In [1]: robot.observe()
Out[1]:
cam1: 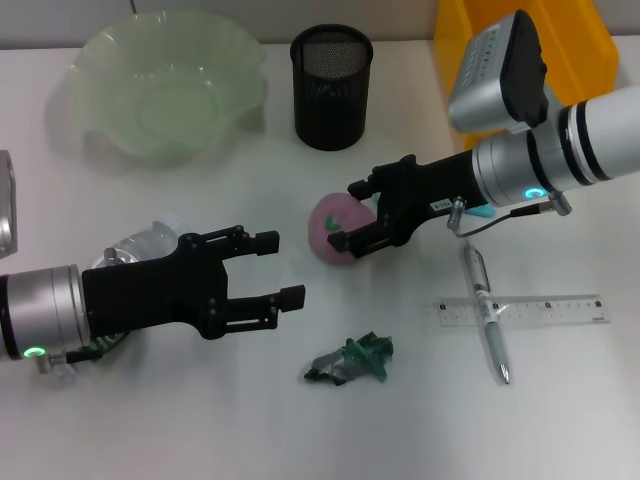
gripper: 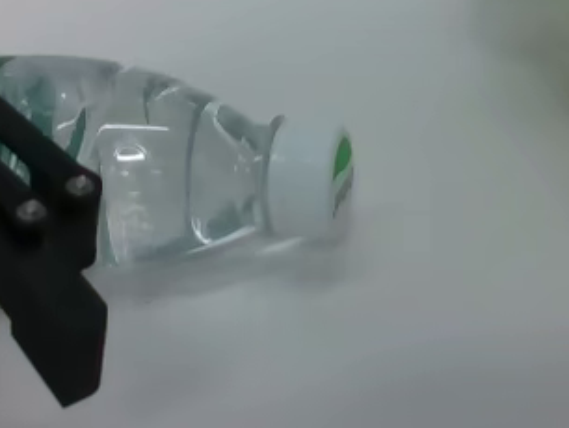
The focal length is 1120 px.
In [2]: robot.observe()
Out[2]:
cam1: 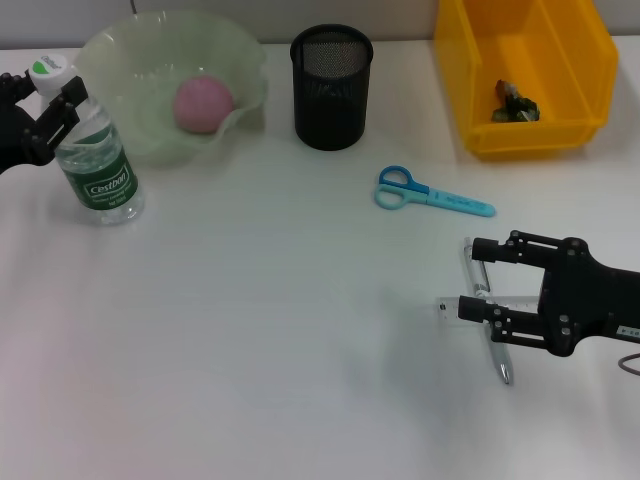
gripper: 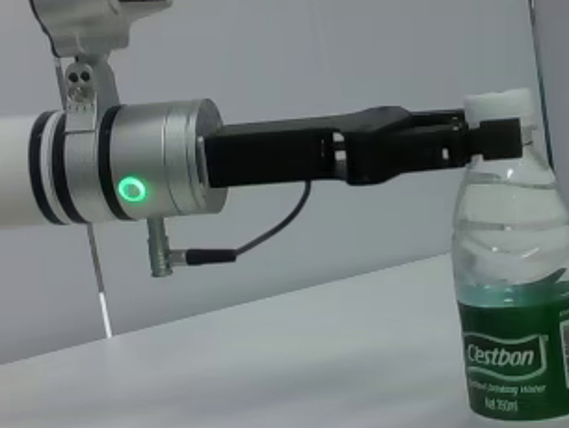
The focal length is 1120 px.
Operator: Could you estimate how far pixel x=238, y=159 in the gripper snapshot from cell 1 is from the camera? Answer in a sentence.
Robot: The distance between the lens and pixel x=238, y=159 in the gripper snapshot from cell 1 is 306mm.
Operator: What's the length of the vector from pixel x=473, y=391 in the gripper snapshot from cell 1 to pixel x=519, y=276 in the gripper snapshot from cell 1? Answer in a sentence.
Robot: Pixel x=473, y=391 in the gripper snapshot from cell 1 and pixel x=519, y=276 in the gripper snapshot from cell 1 sit about 42mm from each other.
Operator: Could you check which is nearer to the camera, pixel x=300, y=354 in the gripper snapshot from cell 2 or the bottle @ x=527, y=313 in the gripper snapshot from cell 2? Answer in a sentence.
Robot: Between pixel x=300, y=354 in the gripper snapshot from cell 2 and the bottle @ x=527, y=313 in the gripper snapshot from cell 2, the lens is nearest to the bottle @ x=527, y=313 in the gripper snapshot from cell 2.
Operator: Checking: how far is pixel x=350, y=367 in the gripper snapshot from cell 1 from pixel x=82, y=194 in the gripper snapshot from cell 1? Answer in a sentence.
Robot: Pixel x=350, y=367 in the gripper snapshot from cell 1 and pixel x=82, y=194 in the gripper snapshot from cell 1 sit about 131mm from each other.
